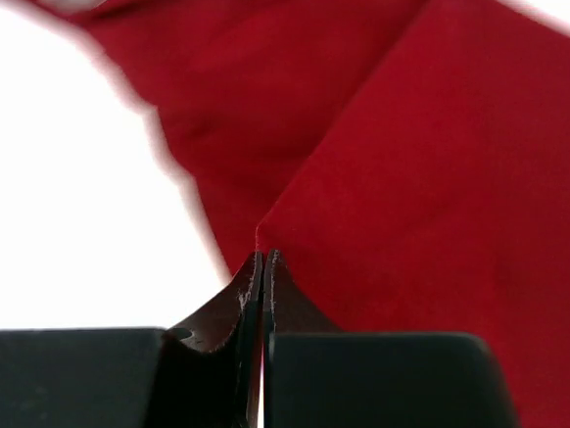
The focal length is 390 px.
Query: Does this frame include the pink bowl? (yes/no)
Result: no
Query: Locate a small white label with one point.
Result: no small white label visible
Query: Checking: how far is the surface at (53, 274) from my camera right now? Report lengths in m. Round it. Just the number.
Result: 0.28
